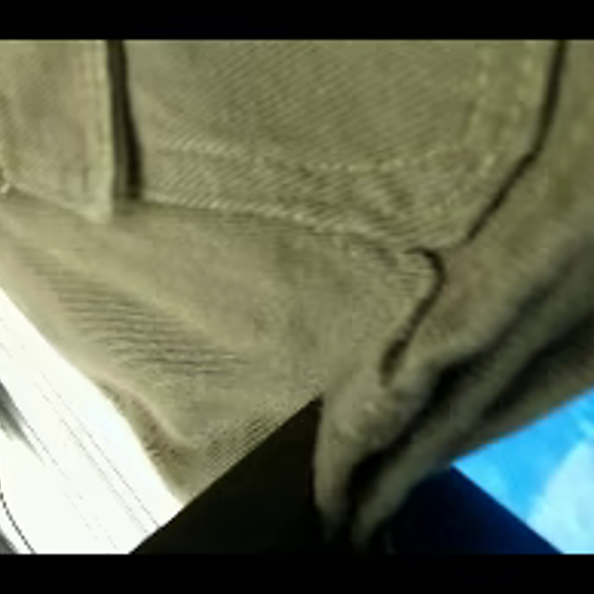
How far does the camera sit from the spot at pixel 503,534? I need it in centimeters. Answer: 10.3 centimeters
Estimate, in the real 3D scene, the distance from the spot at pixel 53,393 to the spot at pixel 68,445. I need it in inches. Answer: 1.4 inches
